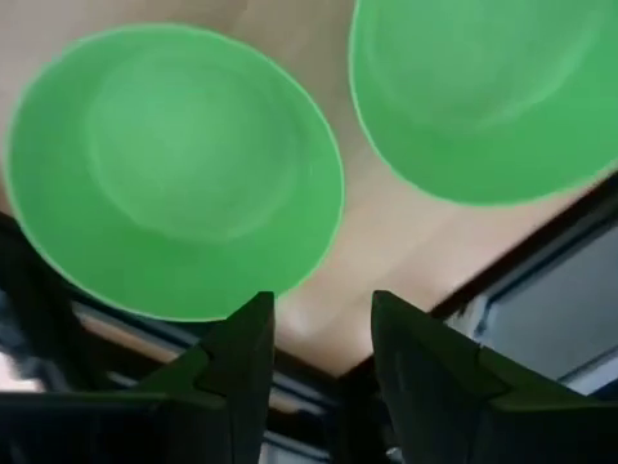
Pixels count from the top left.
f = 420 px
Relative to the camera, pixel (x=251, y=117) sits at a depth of 18 cm.
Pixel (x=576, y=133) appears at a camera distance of 18 cm.
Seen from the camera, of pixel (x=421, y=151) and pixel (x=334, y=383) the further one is pixel (x=334, y=383).
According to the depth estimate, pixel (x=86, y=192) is 18 cm from the camera.
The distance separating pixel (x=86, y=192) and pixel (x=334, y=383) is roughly 21 cm.
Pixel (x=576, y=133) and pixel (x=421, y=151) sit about 6 cm from each other.
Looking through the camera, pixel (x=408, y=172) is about 17 cm away.
